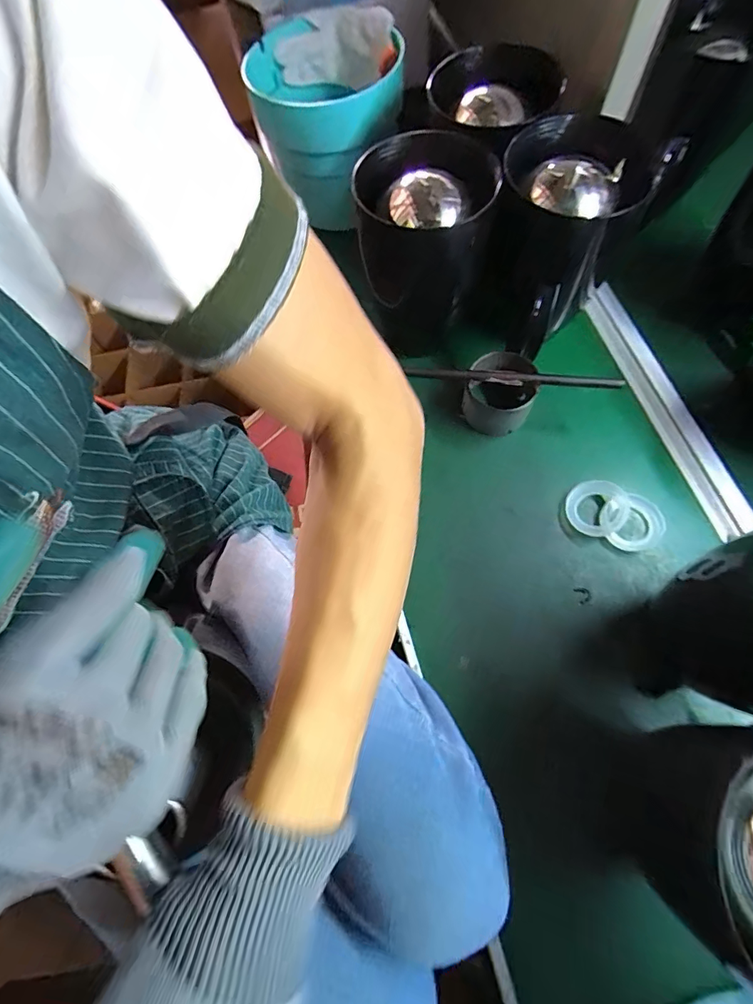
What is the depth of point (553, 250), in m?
0.397
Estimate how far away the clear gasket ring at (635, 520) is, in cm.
44.3
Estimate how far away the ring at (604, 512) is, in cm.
45.2
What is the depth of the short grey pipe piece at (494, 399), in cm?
48.6
